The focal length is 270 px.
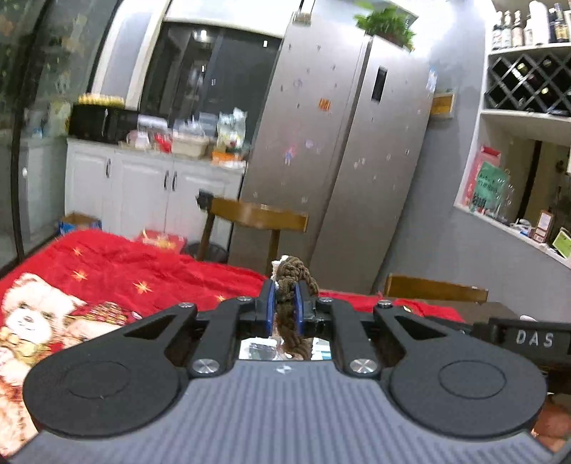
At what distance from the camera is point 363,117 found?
128.8 centimetres

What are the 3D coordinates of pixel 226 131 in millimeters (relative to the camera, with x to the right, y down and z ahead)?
(-420, -659, 1778)

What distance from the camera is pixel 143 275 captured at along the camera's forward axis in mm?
425

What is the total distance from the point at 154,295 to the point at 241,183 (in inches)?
53.02

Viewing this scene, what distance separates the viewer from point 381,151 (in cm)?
135.9

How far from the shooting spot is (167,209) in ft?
5.447

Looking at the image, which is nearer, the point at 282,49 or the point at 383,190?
the point at 282,49

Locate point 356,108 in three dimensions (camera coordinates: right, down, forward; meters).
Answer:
(0.366, -0.607, 1.269)

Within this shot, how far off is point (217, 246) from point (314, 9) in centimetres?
200.7

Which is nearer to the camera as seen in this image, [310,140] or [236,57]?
[310,140]

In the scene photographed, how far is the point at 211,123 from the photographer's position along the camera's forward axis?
5.896 feet

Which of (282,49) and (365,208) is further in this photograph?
(365,208)

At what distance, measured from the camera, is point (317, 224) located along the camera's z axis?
1.445m

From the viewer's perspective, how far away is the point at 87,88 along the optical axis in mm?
1516

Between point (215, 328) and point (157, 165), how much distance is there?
1.735 m

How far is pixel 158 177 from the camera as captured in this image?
157.9 cm

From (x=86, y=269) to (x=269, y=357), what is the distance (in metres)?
0.348

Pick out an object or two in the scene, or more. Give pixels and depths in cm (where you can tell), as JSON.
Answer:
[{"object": "silver fridge", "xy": [339, 142], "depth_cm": 131.9}, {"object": "red bear-print tablecloth", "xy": [125, 271], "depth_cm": 41.3}, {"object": "cardboard box", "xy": [78, 221], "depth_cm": 152.4}, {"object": "brown braided rope", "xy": [287, 280]}]
